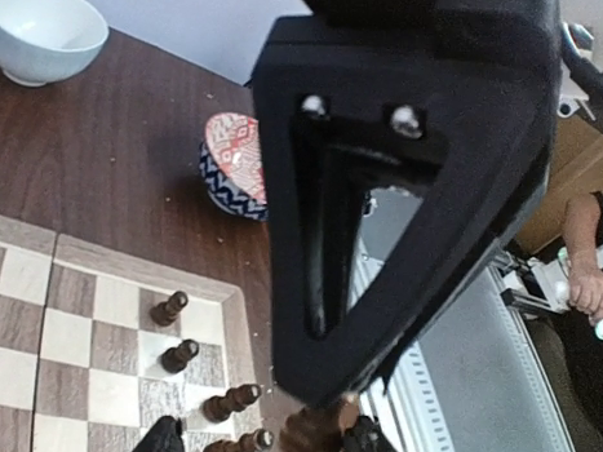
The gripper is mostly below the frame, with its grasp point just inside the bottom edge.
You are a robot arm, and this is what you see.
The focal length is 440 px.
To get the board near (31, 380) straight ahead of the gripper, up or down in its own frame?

down

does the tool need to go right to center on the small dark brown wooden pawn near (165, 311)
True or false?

false

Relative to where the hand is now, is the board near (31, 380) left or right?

left

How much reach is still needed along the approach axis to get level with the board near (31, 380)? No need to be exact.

~7 centimetres

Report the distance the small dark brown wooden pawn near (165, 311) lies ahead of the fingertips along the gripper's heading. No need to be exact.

~15 centimetres

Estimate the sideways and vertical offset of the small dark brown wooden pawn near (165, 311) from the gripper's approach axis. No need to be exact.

left: 6 centimetres / down: 8 centimetres

